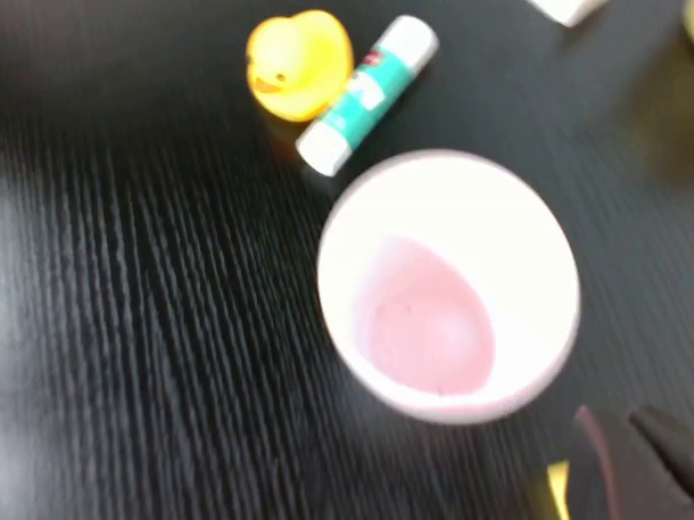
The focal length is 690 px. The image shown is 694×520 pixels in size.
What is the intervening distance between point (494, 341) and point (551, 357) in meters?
0.025

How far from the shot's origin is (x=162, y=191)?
1.094 ft

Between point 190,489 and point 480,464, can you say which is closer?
point 190,489

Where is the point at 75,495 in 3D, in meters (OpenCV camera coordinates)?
(-0.111, 0.096, 0.282)

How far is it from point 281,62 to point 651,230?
0.191 m

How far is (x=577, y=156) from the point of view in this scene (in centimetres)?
34.5

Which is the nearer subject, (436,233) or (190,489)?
(190,489)

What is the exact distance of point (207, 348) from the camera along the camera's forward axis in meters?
0.305

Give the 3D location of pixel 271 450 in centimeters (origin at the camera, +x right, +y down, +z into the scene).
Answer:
(-1.1, 2.6, 9.6)

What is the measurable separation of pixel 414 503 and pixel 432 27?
24.2 centimetres

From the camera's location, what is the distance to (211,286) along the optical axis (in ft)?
1.037

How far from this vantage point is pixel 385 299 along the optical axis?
31.6 centimetres

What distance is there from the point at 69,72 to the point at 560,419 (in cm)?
29.3

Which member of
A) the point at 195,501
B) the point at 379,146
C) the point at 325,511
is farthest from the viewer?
the point at 379,146

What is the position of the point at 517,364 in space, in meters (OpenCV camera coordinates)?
(0.074, 0.046, 0.302)

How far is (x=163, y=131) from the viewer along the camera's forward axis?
0.346 metres

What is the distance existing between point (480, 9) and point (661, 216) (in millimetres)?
146

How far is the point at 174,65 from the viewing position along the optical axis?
36.0 centimetres

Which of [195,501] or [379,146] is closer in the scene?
[195,501]

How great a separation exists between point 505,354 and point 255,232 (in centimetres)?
12.8

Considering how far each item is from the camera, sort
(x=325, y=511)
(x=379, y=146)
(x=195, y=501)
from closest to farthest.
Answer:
(x=195, y=501) → (x=325, y=511) → (x=379, y=146)

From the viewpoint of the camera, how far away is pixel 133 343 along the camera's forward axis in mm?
305

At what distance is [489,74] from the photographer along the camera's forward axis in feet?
1.186
